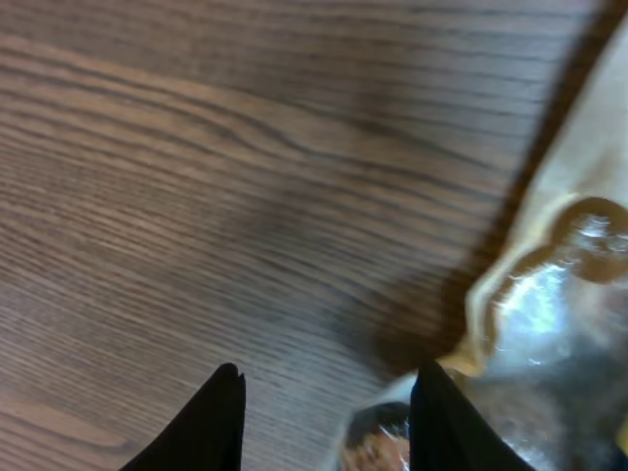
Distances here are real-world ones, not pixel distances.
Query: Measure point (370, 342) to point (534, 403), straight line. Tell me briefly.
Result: Close to 56 mm.
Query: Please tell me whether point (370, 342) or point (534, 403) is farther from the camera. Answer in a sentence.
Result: Point (370, 342), it's more distant.
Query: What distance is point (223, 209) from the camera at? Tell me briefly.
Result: Roughly 157 mm from the viewpoint.
